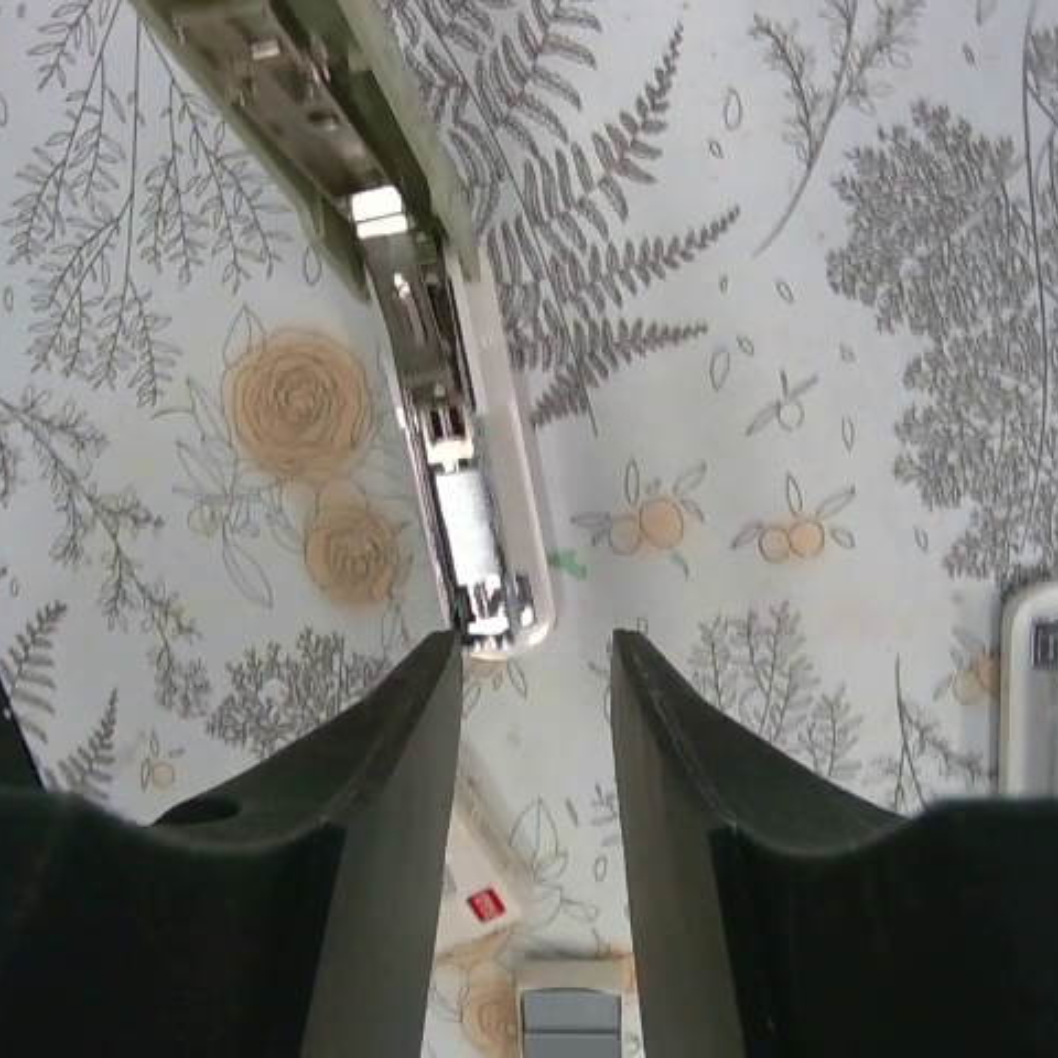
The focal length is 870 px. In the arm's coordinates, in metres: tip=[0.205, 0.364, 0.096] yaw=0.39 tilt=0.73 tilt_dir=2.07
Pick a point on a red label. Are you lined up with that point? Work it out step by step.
Red label: pixel (486, 904)
Going straight down, the gripper lands at: (568, 567)
Gap right in the picture ≈ -0.020 m
Gap up in the picture ≈ -0.089 m
Picture right, in the arm's axes = (cos(yaw), sin(yaw)) = (cos(0.39), sin(0.39)) = (0.925, 0.380)
Picture up, in the arm's axes = (-sin(yaw), cos(yaw)) = (-0.380, 0.925)
Move = gap right × picture right + gap up × picture up = -0.020 × (0.925, 0.380) + (-0.089) × (-0.380, 0.925) = (0.015, -0.090) m
Target = tip + move = (0.205, 0.364) + (0.015, -0.090) = (0.220, 0.274) m
Distance to move = √(0.015² + (-0.090)²) = 0.091 m
Lined up (within 0.02 m)? 0.091 ≥ 0.02, so no
